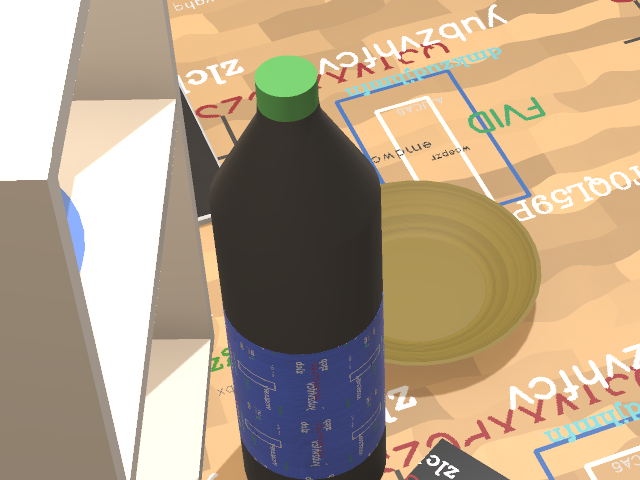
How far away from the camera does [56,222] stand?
0.566 meters

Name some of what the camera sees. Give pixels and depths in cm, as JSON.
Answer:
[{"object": "bottle", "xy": [302, 286], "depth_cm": 80.8}]

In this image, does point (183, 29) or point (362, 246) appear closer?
point (362, 246)

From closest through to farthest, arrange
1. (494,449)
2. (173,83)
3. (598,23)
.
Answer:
(173,83) < (494,449) < (598,23)

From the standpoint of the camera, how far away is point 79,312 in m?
0.604

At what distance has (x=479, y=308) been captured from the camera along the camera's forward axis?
1.061 meters

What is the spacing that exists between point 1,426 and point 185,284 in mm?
354

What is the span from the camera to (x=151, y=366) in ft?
3.372

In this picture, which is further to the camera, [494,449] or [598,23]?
[598,23]

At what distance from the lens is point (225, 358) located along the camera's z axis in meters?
1.047

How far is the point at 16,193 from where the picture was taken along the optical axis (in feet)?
1.822

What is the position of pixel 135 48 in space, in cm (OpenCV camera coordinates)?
(-9.9, -10.3, 86.3)

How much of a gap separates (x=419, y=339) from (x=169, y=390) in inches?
6.52

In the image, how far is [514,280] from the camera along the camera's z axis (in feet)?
3.487

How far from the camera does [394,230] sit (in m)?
1.109

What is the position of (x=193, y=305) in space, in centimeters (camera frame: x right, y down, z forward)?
(-8.0, 4.1, 101.7)

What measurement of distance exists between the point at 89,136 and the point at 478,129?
1.301 feet

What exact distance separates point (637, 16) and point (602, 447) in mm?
418
